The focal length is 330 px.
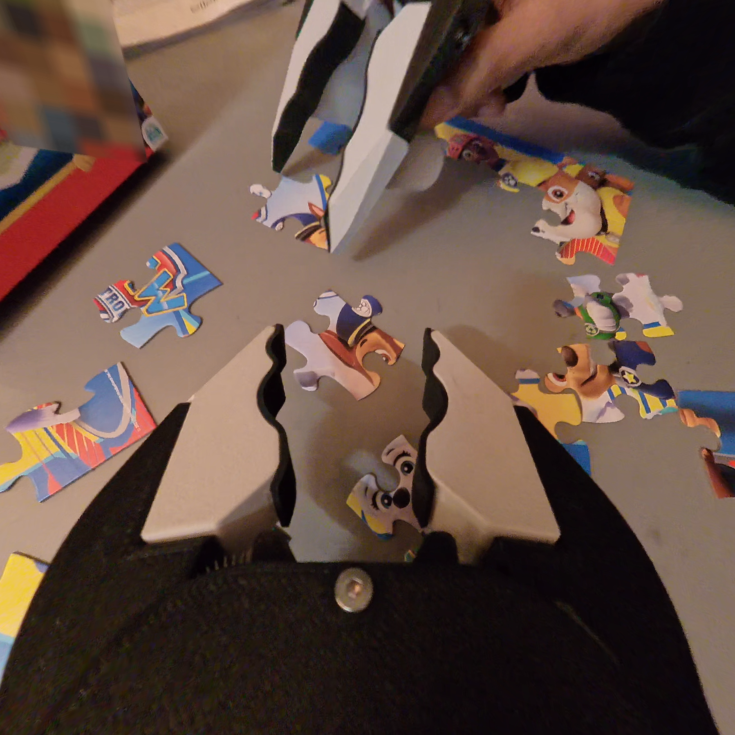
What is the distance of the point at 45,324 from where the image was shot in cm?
17.8

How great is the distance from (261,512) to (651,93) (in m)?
0.30

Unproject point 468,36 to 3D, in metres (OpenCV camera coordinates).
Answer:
(0.037, -0.123, 0.122)

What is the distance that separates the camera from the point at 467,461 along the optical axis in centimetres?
7.7

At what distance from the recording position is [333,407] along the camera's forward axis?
0.18 m

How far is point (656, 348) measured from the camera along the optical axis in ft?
0.67

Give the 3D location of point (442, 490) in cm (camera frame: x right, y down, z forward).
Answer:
(1.6, 2.6, 7.0)

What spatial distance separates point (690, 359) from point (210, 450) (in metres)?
0.26

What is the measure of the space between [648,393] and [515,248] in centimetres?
11.7

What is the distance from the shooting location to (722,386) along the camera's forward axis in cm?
19.8

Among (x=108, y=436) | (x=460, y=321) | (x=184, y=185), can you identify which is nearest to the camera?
(x=108, y=436)

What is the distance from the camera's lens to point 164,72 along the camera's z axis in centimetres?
25.8

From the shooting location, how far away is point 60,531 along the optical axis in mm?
145

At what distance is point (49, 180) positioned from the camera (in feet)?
0.56

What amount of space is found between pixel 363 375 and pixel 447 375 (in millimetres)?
83

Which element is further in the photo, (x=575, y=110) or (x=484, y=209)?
(x=575, y=110)

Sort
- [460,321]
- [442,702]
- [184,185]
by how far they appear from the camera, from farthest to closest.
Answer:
[184,185]
[460,321]
[442,702]

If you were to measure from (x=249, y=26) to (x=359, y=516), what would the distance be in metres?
0.41

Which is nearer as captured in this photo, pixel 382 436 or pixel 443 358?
pixel 443 358

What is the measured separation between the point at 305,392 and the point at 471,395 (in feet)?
0.34

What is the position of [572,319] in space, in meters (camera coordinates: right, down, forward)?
(0.126, -0.029, 0.207)

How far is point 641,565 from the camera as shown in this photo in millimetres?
58

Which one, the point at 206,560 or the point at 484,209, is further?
the point at 484,209
